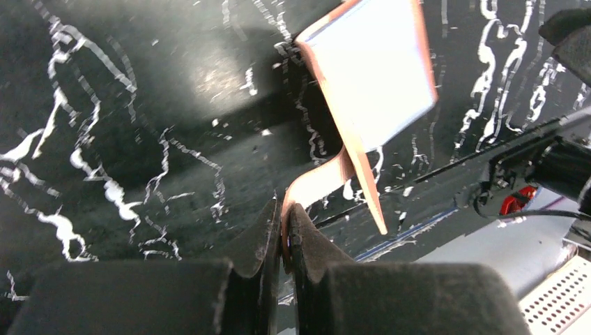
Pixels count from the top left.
**What is the direct line distance between the point at (545, 54) and the point at (309, 156), in mm? No need to be exact. Spell it out.**
Two hundred seventy-four millimetres.

**Tell me the distance from the viewpoint to the point at (120, 152). Report lengths in mm. No need to be exact. Spell it out.**
One hundred sixty-five millimetres.

**Compute the depth of the point at (288, 88) in camera coordinates. Report lengths in mm. No need to be exact. Spell it out.**
One hundred ninety-two millimetres.

**is the camera less than 200 millimetres away from the point at (545, 54)**
No.

**Okay, the point at (326, 152) versus the point at (418, 158): which one's closer to the camera?**
The point at (326, 152).

**The point at (309, 156) is less than 91 millimetres from camera, true?**
No.

**Give the depth of the point at (304, 158) relative to the camera. Report lengths in mm. No need to be exact. Spell it out.**
Two hundred twenty-four millimetres.

**Can you measure the point at (120, 152) to the point at (418, 158), in mm? No need to be exact. Spell it out.**
Two hundred forty-four millimetres.

